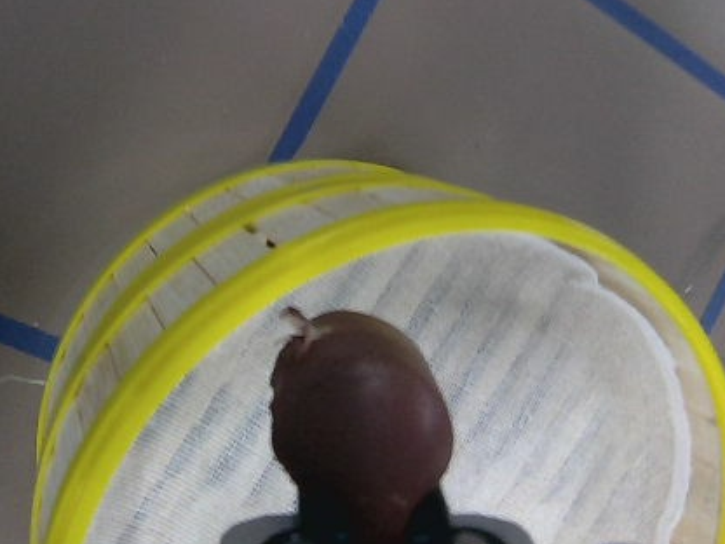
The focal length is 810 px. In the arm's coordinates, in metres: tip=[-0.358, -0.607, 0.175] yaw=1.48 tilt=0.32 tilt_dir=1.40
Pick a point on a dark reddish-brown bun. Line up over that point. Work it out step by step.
Dark reddish-brown bun: at (359, 407)
Where the gripper would land: (251, 353)
Error right in the picture ≈ -0.013 m, after correcting for the viewing angle (in raw pixels, the point is right of the landing spot)
Error up in the picture ≈ 0.028 m, after correcting for the viewing angle (in raw pixels, the point is below the landing spot)
Picture right, in the arm's axes = (cos(yaw), sin(yaw)) = (cos(1.48), sin(1.48)) = (0.091, 0.996)
Picture up, in the arm's axes = (-sin(yaw), cos(yaw)) = (-0.996, 0.091)
Move = error right × picture right + error up × picture up = -0.013 × (0.091, 0.996) + 0.028 × (-0.996, 0.091) = (-0.029, -0.010) m
Target = tip + move = (-0.358, -0.607) + (-0.029, -0.010) = (-0.387, -0.617) m
Distance to move = √((-0.029)² + (-0.010)²) = 0.031 m
Lined up to begin with (within 0.02 m)? 0.031 ≥ 0.02, so no
